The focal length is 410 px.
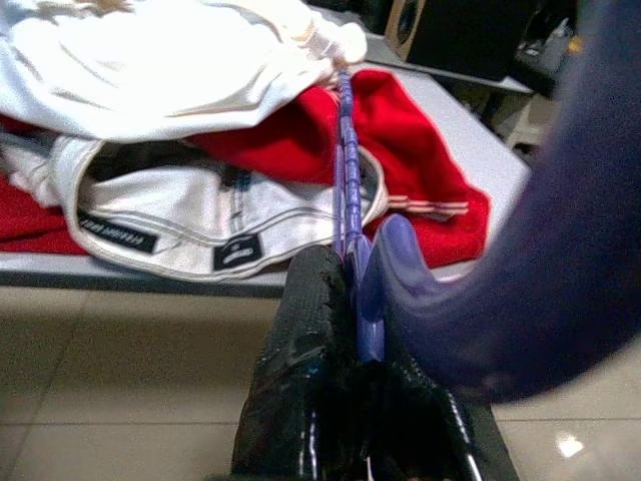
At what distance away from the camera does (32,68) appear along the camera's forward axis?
25.5 centimetres

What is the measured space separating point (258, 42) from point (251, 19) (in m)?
0.027

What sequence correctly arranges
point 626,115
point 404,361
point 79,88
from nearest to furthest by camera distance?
point 626,115
point 404,361
point 79,88

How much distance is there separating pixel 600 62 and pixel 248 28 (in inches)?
11.25

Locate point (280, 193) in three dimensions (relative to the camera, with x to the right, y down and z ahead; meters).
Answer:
(-0.027, -0.032, 0.303)

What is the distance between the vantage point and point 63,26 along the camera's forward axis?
0.871ft

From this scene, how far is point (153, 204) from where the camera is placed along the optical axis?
0.895 ft

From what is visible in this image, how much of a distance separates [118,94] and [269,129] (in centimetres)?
10.1

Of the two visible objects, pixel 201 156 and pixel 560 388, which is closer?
pixel 560 388

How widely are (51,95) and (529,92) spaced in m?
1.084

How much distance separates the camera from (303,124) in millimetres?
288

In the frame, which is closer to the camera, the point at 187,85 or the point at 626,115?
the point at 626,115

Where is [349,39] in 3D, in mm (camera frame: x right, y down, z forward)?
(25, -153, 311)

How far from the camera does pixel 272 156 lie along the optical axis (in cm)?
29.4

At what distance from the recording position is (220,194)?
30.9cm

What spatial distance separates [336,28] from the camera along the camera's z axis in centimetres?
30.1

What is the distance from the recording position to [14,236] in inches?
10.27

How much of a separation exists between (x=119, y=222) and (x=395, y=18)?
3.424ft

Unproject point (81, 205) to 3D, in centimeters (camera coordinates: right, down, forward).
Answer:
(-14.8, -1.9, 25.2)

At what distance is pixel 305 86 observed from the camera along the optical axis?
273 mm

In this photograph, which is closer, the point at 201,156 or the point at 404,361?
the point at 404,361

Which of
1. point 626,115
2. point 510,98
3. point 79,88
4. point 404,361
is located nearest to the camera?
point 626,115
